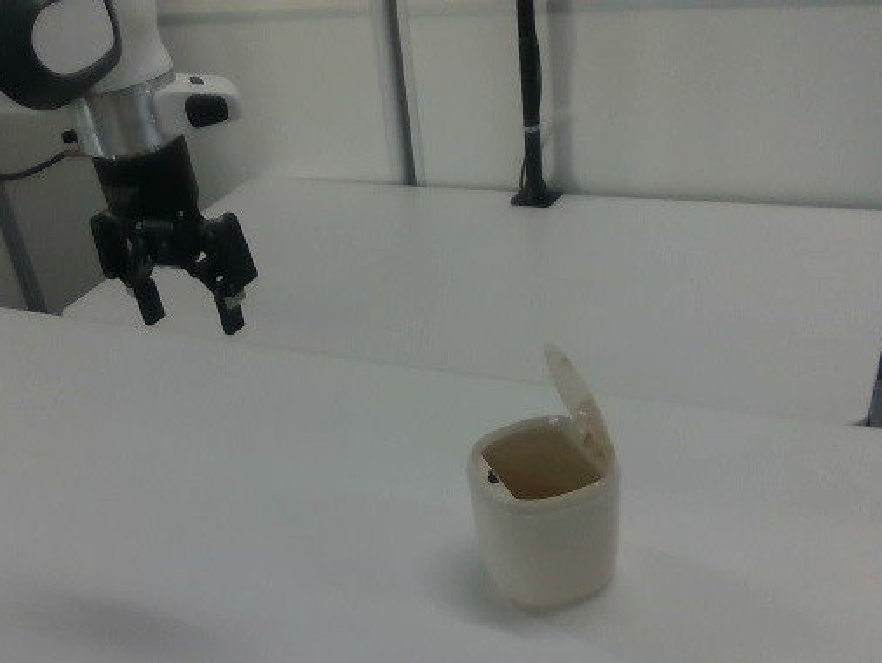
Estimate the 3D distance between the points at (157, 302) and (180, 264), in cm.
8.9
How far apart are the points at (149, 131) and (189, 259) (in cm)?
11.0
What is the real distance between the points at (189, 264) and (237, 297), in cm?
5.0
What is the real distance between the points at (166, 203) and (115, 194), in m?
0.040
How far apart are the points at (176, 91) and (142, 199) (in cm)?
8.8
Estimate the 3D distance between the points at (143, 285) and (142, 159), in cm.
13.2
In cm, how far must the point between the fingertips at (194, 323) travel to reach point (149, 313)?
4.5
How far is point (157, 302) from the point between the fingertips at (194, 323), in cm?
4.6
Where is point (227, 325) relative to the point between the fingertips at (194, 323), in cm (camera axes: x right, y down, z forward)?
3.5, 0.5, -3.7
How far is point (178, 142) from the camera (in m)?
0.852
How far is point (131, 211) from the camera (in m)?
0.840
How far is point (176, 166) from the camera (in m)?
0.837
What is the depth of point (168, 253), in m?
0.871
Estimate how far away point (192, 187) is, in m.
0.856
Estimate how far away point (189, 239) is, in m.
0.862
